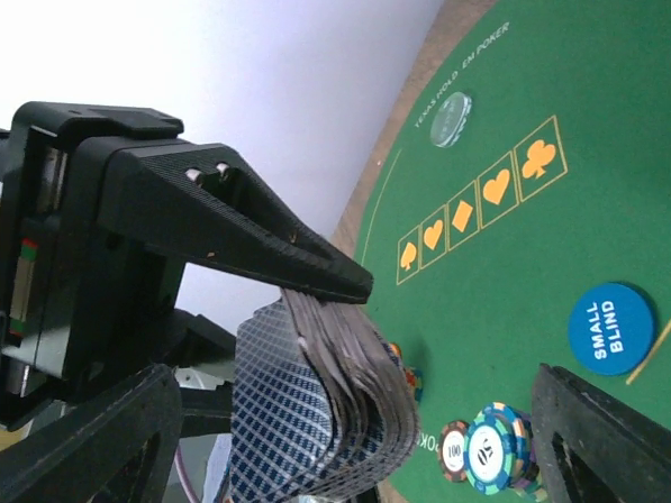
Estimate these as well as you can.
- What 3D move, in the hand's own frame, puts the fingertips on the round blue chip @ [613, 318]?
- right 0.137 m, down 0.067 m, forward 0.120 m
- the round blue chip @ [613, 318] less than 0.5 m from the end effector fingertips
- yes
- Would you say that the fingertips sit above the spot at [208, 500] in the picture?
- yes
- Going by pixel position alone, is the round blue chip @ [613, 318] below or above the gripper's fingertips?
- above
